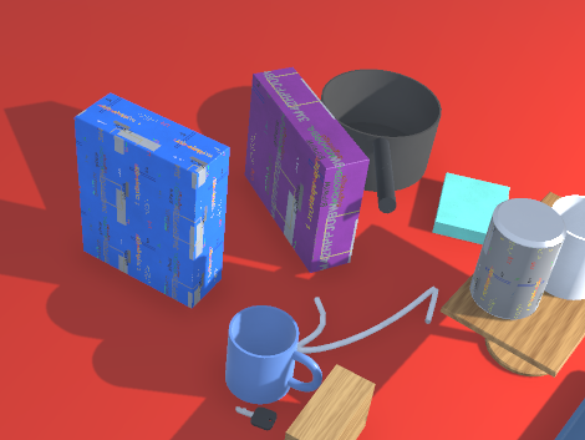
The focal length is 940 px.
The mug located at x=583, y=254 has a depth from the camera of 97.1 cm.
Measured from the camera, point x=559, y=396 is 107.3 cm away.
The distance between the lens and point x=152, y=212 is 106.1 cm.
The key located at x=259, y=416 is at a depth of 100.7 cm.
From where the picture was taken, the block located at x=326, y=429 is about 91.9 cm away.
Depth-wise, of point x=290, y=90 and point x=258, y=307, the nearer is point x=258, y=307.
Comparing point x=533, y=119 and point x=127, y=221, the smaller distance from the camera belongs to point x=127, y=221.
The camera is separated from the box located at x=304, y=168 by 113.1 cm.
